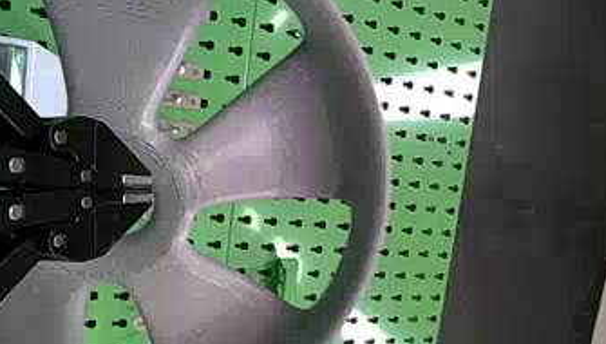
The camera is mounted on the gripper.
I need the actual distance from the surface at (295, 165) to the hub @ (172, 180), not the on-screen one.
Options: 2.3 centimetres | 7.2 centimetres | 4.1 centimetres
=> 7.2 centimetres
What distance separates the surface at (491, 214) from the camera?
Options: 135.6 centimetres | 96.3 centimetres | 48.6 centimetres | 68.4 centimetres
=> 96.3 centimetres
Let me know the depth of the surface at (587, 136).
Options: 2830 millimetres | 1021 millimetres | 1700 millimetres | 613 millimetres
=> 1021 millimetres
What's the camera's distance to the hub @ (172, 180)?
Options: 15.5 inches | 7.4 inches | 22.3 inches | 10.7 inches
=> 7.4 inches
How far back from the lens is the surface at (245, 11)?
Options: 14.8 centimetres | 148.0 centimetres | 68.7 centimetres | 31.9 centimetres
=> 68.7 centimetres
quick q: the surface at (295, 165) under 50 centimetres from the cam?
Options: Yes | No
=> Yes
